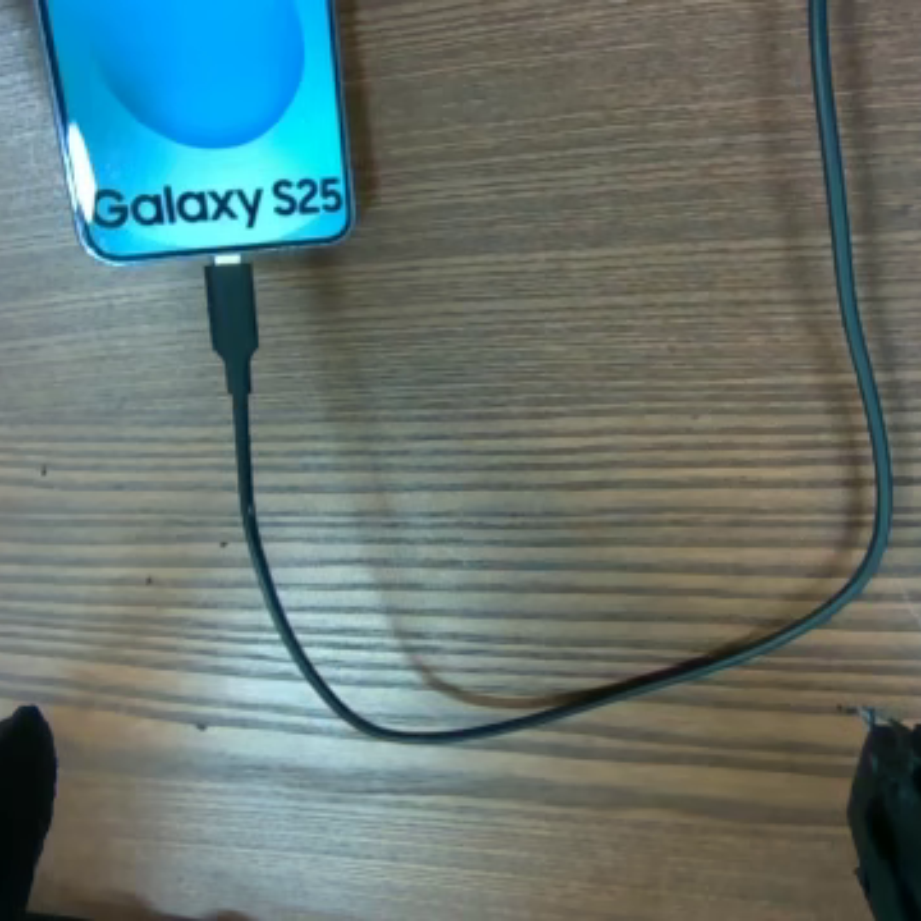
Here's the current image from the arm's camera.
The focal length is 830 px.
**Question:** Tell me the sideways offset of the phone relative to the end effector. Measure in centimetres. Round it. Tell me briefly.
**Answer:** Looks like 7 cm left.

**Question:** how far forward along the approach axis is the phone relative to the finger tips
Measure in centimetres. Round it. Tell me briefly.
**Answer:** Approx. 16 cm.

